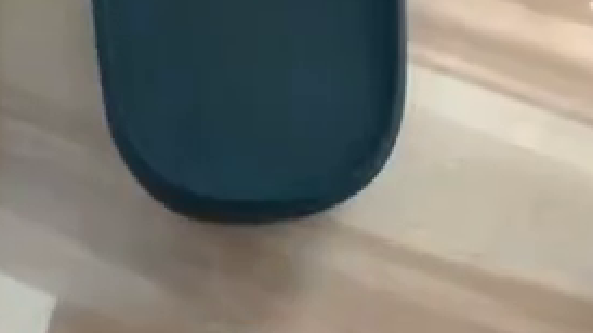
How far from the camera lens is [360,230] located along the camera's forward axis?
0.682 ft

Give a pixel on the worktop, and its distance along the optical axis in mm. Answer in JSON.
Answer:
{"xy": [501, 314], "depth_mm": 209}

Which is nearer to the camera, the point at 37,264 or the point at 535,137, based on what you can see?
the point at 37,264

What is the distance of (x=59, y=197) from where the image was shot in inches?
7.79

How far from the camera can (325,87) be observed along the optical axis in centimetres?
18.8

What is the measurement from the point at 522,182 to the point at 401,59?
5.3 centimetres

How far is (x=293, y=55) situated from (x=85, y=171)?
2.67 inches

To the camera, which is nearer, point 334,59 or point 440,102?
point 334,59

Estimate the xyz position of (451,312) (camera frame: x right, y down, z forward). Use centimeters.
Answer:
(4.3, 4.2, 20.8)

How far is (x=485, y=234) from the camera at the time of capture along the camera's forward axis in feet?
0.696

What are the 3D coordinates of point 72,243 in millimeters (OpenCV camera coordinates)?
(-65, 22, 196)

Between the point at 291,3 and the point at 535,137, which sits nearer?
the point at 291,3

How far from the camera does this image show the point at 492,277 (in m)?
0.210

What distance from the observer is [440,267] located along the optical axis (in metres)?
0.209

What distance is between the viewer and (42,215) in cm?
19.7

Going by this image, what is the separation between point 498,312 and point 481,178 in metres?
0.039

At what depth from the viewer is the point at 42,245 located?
195 mm

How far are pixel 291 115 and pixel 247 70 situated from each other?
0.016m
